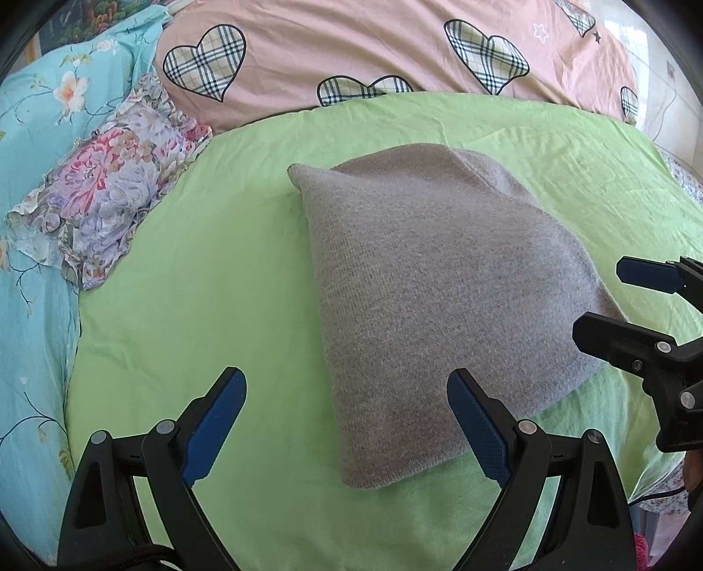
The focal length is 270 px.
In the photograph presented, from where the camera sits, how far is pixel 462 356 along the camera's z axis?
135 millimetres

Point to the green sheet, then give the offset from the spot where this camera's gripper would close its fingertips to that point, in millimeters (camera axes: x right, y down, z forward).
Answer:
(211, 280), offset (-141, -49, 129)

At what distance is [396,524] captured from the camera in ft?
0.378

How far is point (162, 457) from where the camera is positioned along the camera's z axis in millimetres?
52

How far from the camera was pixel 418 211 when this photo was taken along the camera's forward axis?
0.181 metres

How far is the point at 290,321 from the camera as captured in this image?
0.211m

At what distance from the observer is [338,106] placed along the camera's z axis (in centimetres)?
45.4

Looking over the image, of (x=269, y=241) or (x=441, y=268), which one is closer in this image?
(x=441, y=268)

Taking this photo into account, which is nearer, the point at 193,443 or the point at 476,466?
the point at 193,443

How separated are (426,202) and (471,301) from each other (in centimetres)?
8.8

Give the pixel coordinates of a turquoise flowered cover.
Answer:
(30, 132)

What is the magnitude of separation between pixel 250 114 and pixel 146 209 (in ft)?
0.957

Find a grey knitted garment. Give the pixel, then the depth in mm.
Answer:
[443, 280], 148 mm

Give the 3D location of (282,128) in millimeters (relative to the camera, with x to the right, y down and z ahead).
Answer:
(-121, -316, 436)

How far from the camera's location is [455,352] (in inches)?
5.37

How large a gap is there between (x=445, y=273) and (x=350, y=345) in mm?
68

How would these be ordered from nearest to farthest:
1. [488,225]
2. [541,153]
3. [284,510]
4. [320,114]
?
[284,510] < [488,225] < [541,153] < [320,114]

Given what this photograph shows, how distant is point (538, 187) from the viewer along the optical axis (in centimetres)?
29.8

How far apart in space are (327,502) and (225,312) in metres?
0.178

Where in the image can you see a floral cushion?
(106, 211)

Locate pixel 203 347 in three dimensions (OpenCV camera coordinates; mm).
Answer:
(-125, 46, 211)
